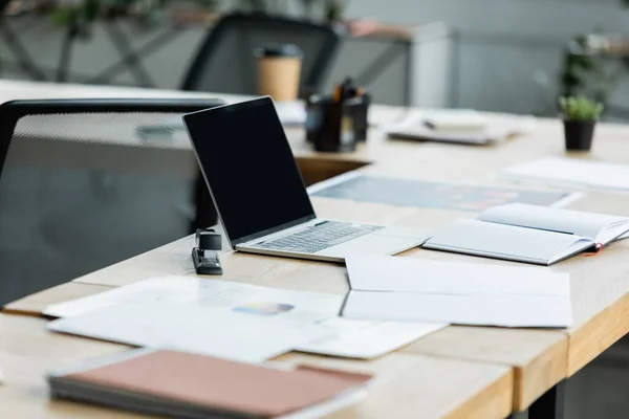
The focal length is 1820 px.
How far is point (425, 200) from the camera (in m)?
2.576
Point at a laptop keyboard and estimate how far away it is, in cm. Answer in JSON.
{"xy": [319, 237], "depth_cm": 229.3}
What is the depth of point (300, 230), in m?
2.327
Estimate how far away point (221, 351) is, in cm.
183.1
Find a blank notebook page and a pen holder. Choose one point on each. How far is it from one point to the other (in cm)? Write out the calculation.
Blank notebook page: at (505, 241), depth ≈ 225.6 cm
Pen holder: at (337, 123), depth ≈ 299.9 cm
Difference in the image plane ≈ 27.1 cm
Depth difference = 299.9 - 225.6 = 74.3 cm
Total distance = sqrt(difference in the image plane^2 + depth difference^2) = sqrt(27.1^2 + 74.3^2) = 79.1 cm
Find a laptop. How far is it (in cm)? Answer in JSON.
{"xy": [274, 191], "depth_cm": 233.6}
